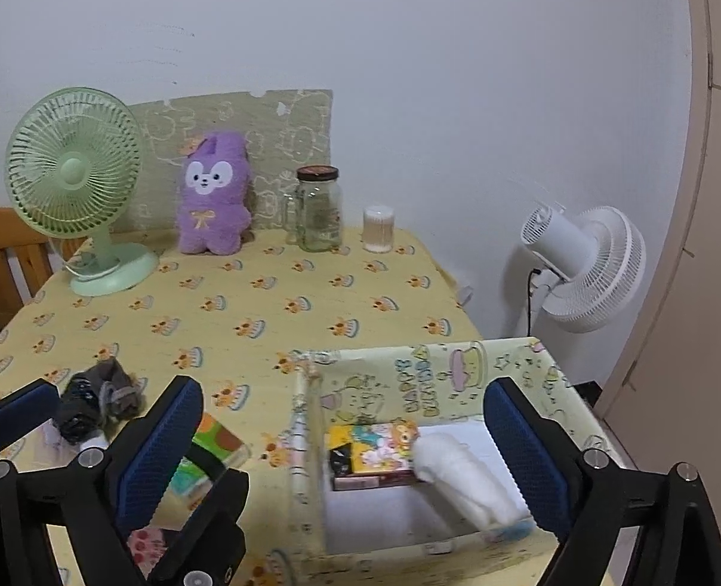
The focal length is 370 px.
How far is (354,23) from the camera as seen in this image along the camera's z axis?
55.1 cm

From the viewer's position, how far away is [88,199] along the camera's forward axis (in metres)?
0.392

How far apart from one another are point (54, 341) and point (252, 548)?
0.396 m

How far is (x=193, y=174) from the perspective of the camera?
0.582 m

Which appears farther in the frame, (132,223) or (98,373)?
(132,223)

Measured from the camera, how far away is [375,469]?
25.0cm

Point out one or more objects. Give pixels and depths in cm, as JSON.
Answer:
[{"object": "cartoon-printed pack", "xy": [374, 448], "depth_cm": 26.6}, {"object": "white roll", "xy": [464, 478], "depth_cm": 20.4}]

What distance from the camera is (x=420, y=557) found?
0.135 meters

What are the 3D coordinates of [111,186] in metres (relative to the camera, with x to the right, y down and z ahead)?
(-0.349, -0.148, 0.416)

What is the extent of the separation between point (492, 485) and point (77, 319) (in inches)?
21.71

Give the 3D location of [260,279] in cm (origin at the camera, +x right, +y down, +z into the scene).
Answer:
(-15.3, -2.0, 55.0)

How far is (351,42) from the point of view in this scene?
1.874 ft

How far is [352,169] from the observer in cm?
70.1

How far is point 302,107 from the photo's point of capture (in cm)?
62.4

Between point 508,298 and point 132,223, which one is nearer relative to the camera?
point 132,223

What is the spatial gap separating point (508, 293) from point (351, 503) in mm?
795

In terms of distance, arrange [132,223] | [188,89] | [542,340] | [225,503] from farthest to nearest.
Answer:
[542,340]
[132,223]
[188,89]
[225,503]

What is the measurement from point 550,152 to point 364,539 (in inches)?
33.13
